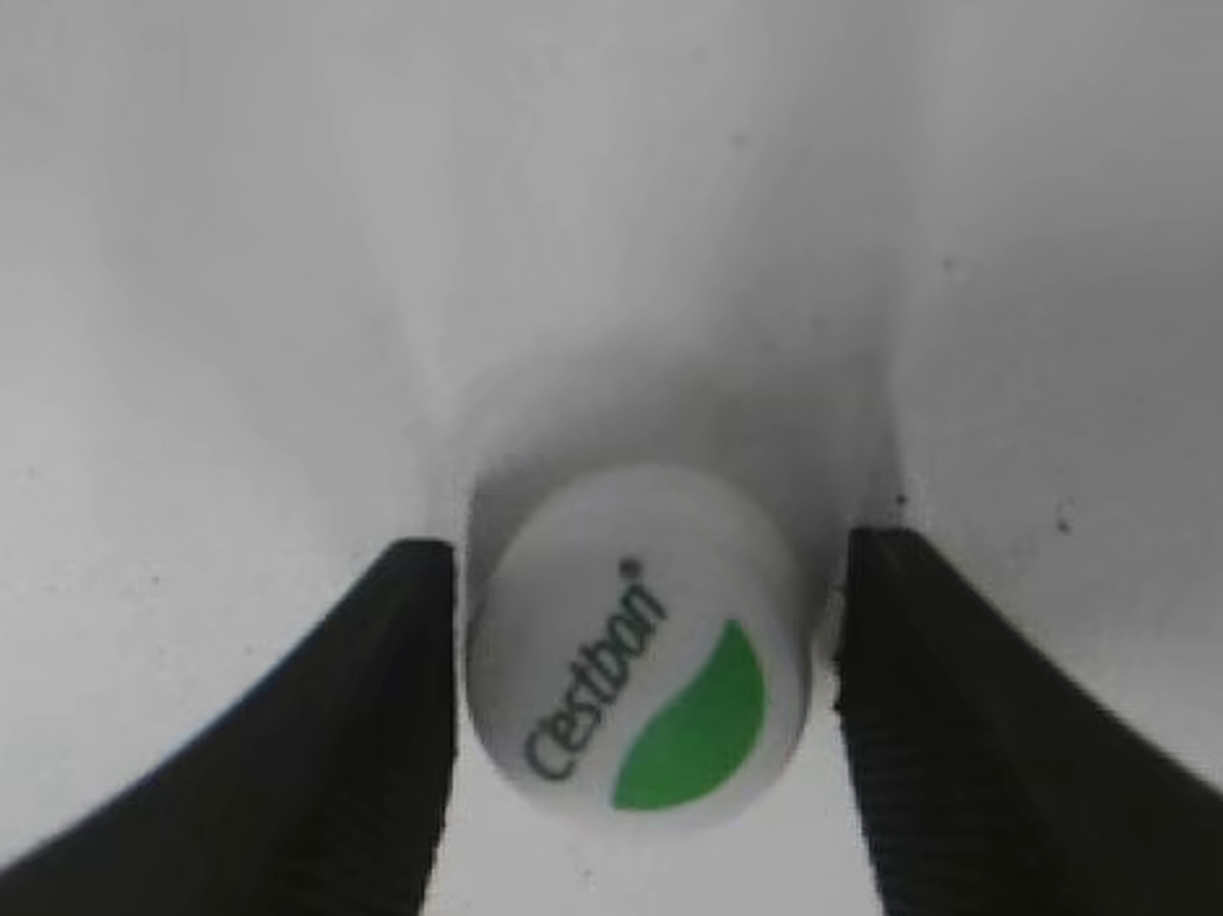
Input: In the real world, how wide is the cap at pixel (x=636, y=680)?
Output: 2.9 cm
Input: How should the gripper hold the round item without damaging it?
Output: Gently, by its opposite sides.
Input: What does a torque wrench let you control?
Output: How tightly a bolt is turned.
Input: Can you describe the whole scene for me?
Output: A round white cap with dark lettering and a green shape sits between two dark gripper fingers. The surface behind it is plain, pale grey to white, with soft shadows and a few small dark specks. The picture is somewhat blurry.
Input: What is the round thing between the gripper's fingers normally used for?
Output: It looks like a bottle cap, which is used to seal a drink bottle.
